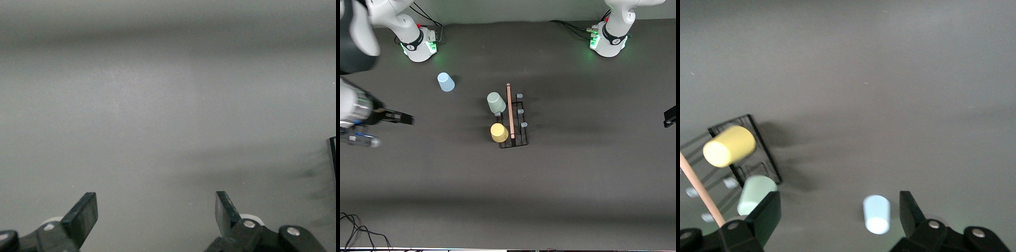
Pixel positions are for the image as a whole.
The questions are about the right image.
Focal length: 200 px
Find the true width of the yellow cup at pixel x=728, y=146.
(A) 114 mm
(B) 75 mm
(B)
For the log: distance between the blue cup at pixel x=877, y=213 and the yellow cup at pixel x=728, y=146?
(A) 768 mm
(B) 409 mm
(B)
Estimate how far from the lens the mint cup at pixel x=756, y=194 is.
(A) 670 mm
(B) 476 mm
(B)
camera to the yellow cup at pixel x=728, y=146 distance pls
(A) 206 mm
(B) 438 mm
(B)
